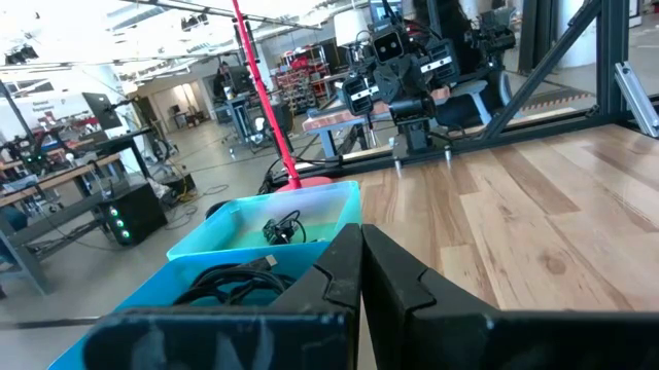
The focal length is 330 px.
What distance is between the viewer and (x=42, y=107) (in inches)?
152.14

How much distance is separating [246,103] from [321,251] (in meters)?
5.624

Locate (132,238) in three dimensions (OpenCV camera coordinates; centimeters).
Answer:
(-203.2, 51.6, 336.6)

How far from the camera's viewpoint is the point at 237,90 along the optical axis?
5.479 m

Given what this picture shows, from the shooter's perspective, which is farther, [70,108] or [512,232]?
[70,108]

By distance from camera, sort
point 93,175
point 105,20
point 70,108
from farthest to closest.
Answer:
point 105,20
point 70,108
point 93,175

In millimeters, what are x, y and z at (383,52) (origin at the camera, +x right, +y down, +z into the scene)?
(87, -229, 561)

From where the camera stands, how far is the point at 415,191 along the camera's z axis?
60.9 centimetres

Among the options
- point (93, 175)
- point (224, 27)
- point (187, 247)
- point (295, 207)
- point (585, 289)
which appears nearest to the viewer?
point (585, 289)

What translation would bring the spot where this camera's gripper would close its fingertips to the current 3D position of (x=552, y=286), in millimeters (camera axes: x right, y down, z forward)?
(202, 75, 208)

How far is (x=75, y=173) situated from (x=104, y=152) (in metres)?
0.561

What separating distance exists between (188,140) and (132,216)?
8.095 ft

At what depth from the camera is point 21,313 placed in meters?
2.641

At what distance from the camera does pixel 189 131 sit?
5.659 m

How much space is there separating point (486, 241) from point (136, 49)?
581.0cm

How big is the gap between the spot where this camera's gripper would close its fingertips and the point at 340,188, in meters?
0.429

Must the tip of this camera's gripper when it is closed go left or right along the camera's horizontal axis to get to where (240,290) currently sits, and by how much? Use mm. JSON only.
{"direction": "left", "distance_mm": 111}

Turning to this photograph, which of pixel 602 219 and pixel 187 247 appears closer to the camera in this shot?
pixel 602 219

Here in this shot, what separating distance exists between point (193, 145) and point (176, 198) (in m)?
1.470

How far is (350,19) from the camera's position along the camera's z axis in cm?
252.9

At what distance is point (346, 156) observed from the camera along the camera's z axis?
0.893 meters

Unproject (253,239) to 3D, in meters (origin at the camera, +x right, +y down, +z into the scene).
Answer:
(-0.140, 0.092, 0.596)

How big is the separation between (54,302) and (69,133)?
79.91 inches

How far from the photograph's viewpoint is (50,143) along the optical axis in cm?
355.4

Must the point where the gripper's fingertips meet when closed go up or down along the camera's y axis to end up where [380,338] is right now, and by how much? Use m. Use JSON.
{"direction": "down", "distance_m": 0.017}

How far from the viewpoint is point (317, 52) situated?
16.320ft
